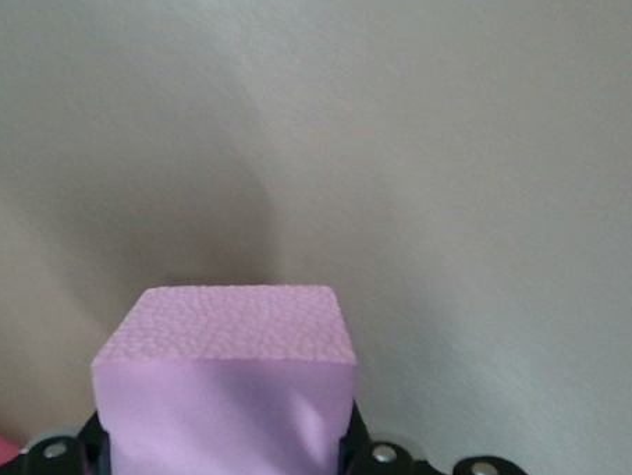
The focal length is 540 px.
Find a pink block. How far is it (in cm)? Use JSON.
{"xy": [224, 383], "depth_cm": 12.2}
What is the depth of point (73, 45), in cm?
20.3
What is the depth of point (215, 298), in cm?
16.4
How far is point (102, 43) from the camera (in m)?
0.20
